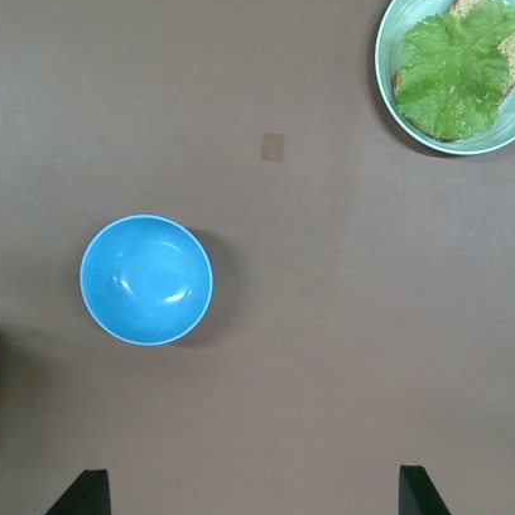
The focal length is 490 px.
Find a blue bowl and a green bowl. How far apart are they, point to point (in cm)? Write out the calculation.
Blue bowl: at (145, 273), depth ≈ 54.8 cm
Green bowl: at (412, 11), depth ≈ 51.6 cm
Difference across the image ≈ 40.2 cm
Depth difference = 54.8 - 51.6 = 3.2 cm
Distance = sqrt(difference across the image^2 + depth difference^2) = sqrt(40.2^2 + 3.2^2) = 40.3 cm
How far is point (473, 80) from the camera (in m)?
0.501
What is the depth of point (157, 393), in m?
0.574
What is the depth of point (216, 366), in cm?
57.2
